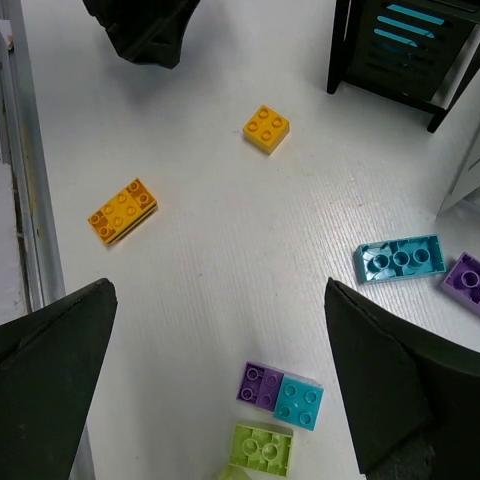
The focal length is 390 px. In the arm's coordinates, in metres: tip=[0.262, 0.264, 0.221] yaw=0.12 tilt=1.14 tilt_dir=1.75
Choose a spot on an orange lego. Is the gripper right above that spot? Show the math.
Orange lego: pixel (132, 204)
Going straight down, the gripper lands at: (259, 320)
Gap right in the image: about -0.116 m
Gap up in the image: about 0.107 m
Image right, in the arm's axes = (cos(yaw), sin(yaw)) = (cos(0.12), sin(0.12)) = (0.993, 0.120)
Image up, in the arm's axes = (-sin(yaw), cos(yaw)) = (-0.120, 0.993)
Move = gap right * image right + gap up * image up = -0.116 * (0.993, 0.120) + 0.107 * (-0.120, 0.993) = (-0.128, 0.092) m
Target = tip + move = (0.262, 0.264) + (-0.128, 0.092) = (0.134, 0.356) m
Length of the move = sqrt((-0.128)^2 + 0.092^2) = 0.158 m
Lined up (within 0.02 m)? 0.158 >= 0.02, so no
